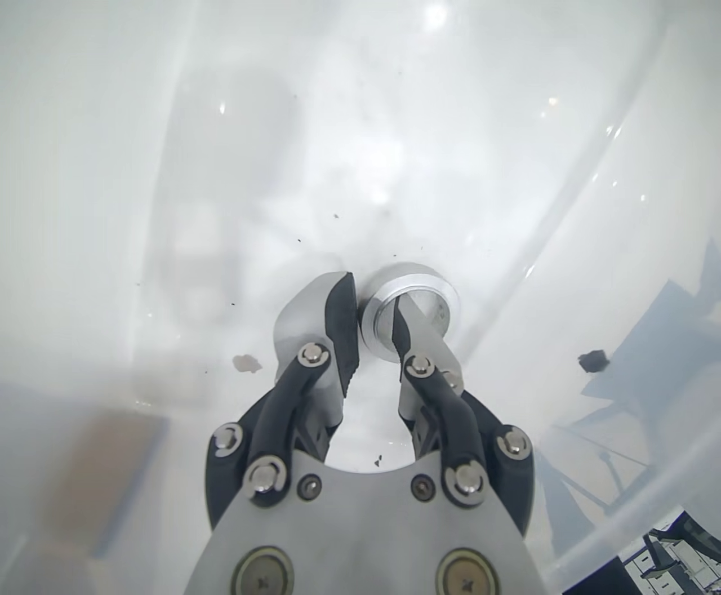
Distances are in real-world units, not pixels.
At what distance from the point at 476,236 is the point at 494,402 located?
123 mm

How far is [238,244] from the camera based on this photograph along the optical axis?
0.117m

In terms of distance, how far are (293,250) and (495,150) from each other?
0.101 m

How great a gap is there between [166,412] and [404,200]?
0.164m

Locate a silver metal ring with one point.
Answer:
(427, 293)

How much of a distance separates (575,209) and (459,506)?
0.506 feet

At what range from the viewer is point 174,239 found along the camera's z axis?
0.360 ft

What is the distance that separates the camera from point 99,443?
108 millimetres

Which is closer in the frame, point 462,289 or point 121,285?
point 121,285

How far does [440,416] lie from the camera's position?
7.5cm

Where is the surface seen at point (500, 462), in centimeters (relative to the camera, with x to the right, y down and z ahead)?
(3.6, 4.2, 6.8)

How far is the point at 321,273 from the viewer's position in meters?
0.129

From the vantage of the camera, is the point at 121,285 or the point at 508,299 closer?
the point at 121,285

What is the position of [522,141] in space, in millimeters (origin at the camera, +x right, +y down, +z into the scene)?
(74, -72, 119)

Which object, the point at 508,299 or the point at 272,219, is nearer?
the point at 272,219

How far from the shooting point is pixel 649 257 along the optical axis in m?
0.157

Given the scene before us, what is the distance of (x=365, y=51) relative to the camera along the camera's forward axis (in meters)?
0.094

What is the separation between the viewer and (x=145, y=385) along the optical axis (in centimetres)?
13.5
